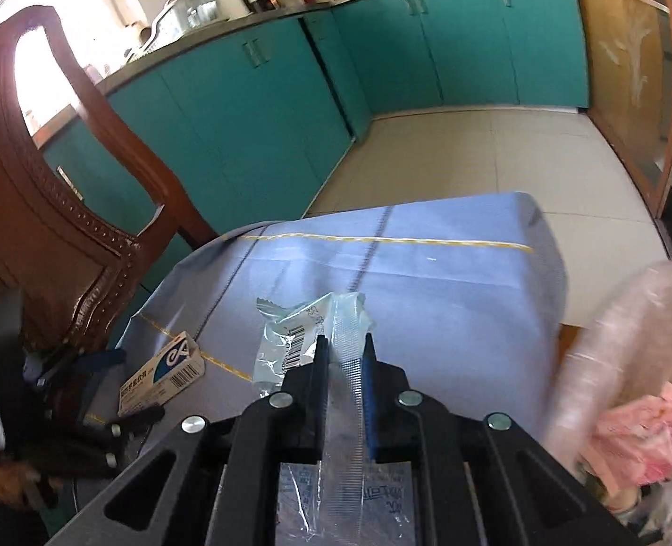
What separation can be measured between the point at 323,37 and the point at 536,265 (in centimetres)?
138.4

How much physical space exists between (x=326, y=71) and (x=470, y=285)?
1.284 m

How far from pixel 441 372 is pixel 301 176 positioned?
99.3 centimetres

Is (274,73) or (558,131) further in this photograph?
(558,131)

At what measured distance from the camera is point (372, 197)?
1082 mm

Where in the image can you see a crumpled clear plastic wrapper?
(294,342)

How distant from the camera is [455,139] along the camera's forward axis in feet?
3.739

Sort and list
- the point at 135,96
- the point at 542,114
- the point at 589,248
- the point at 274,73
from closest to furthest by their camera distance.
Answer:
1. the point at 135,96
2. the point at 589,248
3. the point at 274,73
4. the point at 542,114

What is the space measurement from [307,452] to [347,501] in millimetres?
44

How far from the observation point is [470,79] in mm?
1123

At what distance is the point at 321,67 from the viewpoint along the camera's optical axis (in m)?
1.061

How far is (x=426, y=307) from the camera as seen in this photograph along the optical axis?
0.202 metres

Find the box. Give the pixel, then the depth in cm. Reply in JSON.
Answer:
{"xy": [162, 375], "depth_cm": 24.1}

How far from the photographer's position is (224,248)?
38.6 centimetres

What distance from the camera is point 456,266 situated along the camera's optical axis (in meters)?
0.213

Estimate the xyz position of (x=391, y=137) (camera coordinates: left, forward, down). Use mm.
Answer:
(-279, 1342, -687)

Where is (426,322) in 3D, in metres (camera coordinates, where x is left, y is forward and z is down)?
(-0.063, 0.195, 0.035)

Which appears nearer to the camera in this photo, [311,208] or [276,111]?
[276,111]

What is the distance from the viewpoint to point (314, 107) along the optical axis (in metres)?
1.057
